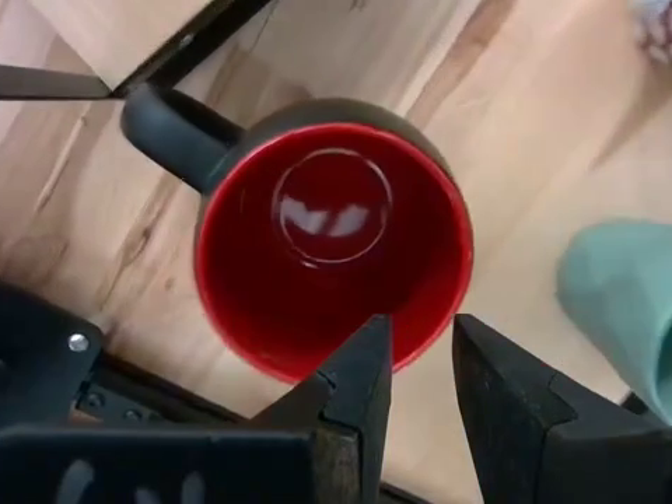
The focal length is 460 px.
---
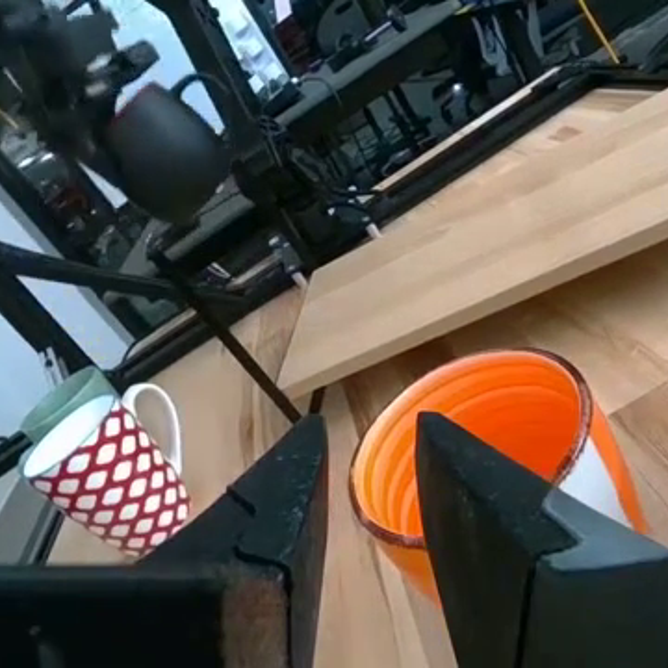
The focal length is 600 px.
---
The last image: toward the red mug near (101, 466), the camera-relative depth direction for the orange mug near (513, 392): farther
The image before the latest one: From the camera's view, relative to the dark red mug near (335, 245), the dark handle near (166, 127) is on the left.
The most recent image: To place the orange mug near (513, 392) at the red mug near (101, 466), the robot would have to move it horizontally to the left in the image.
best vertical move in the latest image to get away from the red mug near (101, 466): up
